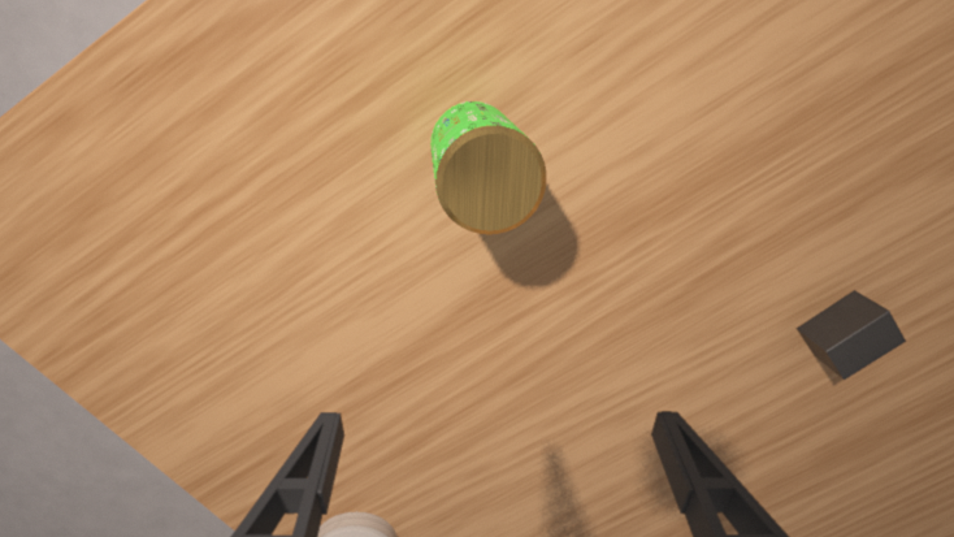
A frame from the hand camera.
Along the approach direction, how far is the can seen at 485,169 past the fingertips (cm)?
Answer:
about 18.0 cm
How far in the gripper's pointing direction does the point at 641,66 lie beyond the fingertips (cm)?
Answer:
about 31.9 cm
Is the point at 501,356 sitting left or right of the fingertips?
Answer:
right
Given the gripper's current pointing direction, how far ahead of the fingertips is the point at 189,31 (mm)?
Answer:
about 298 mm
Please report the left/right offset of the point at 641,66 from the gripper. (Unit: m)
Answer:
right by 0.130 m
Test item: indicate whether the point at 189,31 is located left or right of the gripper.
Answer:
left
